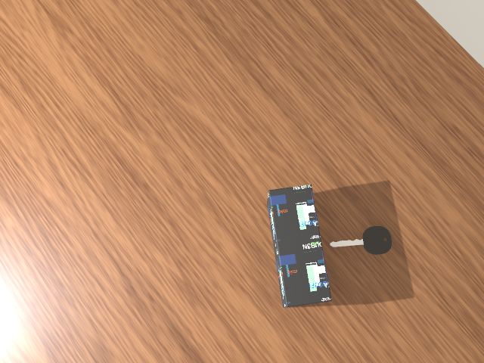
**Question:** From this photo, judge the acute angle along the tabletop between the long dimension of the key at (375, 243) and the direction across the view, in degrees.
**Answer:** 5

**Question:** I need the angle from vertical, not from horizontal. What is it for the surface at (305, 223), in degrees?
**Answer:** 90

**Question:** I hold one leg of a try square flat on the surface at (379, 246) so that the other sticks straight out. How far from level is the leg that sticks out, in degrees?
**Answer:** 90

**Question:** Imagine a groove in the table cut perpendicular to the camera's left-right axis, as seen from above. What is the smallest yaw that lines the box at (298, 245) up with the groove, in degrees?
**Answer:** 4

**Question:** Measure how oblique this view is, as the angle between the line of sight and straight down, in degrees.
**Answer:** 14

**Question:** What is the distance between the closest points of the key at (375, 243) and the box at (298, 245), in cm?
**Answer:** 1.6

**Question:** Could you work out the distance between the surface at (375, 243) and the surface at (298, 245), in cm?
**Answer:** 9.7

